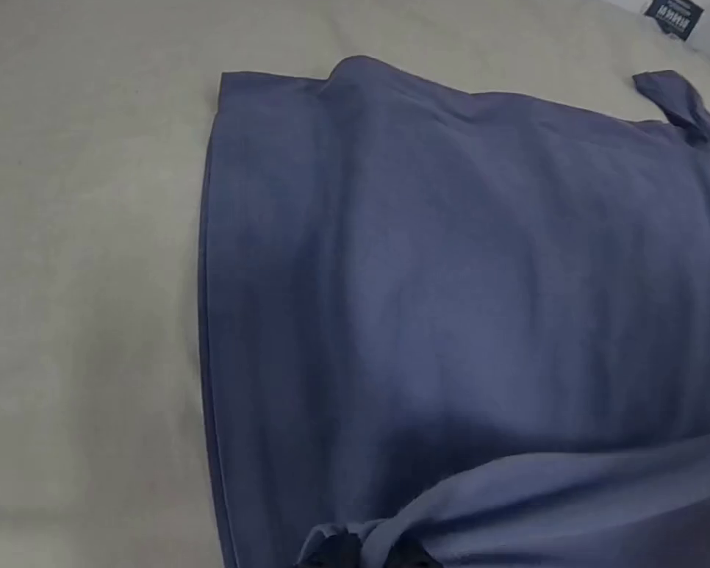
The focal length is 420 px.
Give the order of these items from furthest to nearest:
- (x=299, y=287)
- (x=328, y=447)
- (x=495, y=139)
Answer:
(x=495, y=139)
(x=299, y=287)
(x=328, y=447)

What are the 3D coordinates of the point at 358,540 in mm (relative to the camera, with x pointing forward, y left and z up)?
(93, 0, -66)

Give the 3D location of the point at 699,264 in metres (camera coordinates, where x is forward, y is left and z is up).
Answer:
(0.251, -0.263, 0.029)

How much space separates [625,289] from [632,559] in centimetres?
15.6

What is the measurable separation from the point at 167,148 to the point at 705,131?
0.523 meters

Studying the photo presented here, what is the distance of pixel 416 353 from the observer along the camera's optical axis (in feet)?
0.564

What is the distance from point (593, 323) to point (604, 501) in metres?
0.101

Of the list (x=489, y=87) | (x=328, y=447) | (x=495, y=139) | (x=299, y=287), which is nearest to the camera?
(x=328, y=447)

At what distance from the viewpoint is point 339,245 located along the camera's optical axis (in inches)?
7.84

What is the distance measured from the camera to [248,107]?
0.822 feet

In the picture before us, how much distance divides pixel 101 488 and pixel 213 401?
0.061 metres

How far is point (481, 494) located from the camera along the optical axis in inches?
4.73

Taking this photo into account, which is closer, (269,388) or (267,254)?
(269,388)

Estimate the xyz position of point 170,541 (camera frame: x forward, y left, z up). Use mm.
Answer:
(127, 73, -94)

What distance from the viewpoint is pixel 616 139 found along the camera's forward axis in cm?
31.0

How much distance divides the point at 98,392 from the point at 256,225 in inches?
4.22

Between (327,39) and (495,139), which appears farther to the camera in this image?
(327,39)

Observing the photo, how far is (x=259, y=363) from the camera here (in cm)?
16.7

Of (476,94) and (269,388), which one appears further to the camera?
(476,94)

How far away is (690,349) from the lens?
20.7cm

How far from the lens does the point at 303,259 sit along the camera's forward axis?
19.5cm

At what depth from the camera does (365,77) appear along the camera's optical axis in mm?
260

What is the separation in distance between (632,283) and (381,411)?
18.4cm
